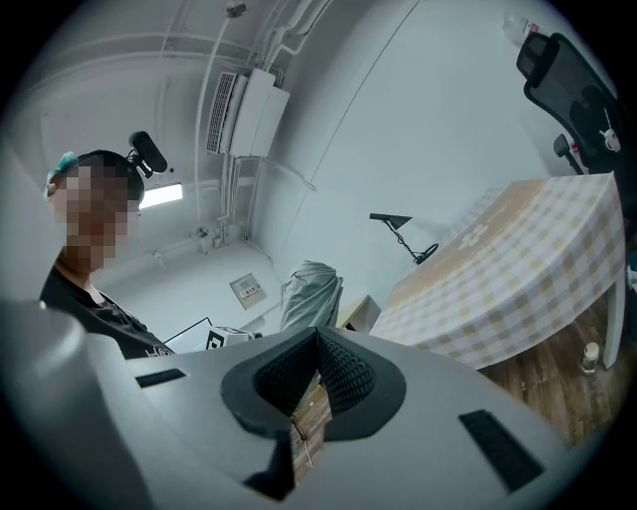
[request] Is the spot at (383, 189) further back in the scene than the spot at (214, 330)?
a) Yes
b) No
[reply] a
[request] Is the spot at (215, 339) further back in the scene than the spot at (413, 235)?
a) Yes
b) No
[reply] b
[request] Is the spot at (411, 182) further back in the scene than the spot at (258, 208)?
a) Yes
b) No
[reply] b
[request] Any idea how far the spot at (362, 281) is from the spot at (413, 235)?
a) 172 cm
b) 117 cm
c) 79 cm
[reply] c
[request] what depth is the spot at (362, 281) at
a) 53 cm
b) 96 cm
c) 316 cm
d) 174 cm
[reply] d
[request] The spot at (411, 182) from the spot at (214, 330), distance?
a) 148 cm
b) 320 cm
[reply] a
